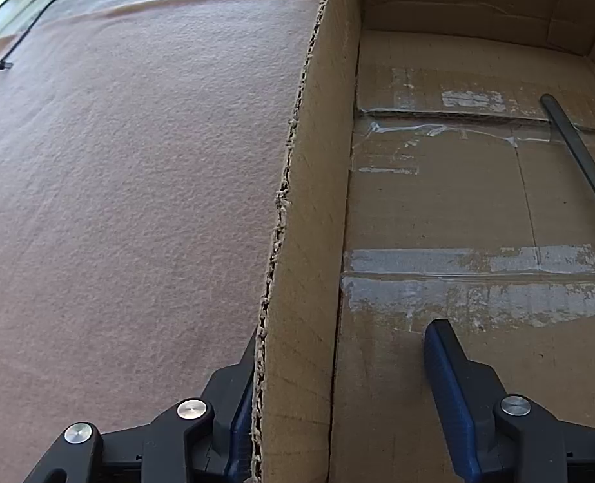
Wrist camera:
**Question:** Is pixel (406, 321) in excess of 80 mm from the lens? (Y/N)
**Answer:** Y

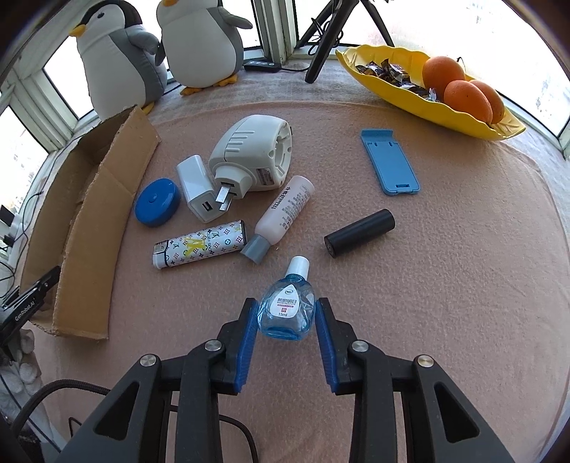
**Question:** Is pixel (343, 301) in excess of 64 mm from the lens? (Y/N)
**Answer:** Y

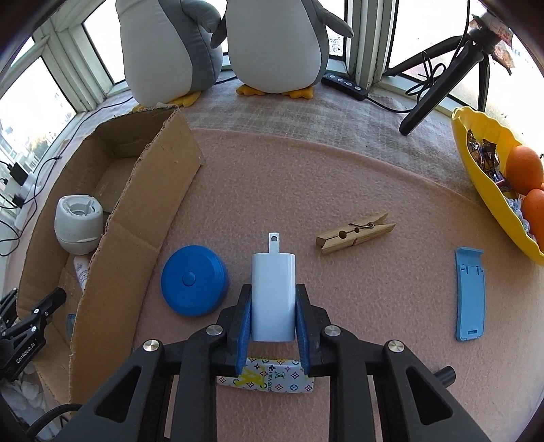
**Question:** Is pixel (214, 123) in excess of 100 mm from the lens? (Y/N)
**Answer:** Y

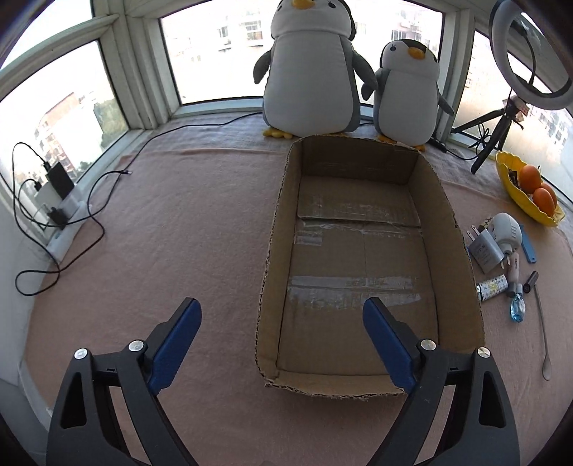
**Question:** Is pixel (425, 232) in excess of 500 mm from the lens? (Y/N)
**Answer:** N

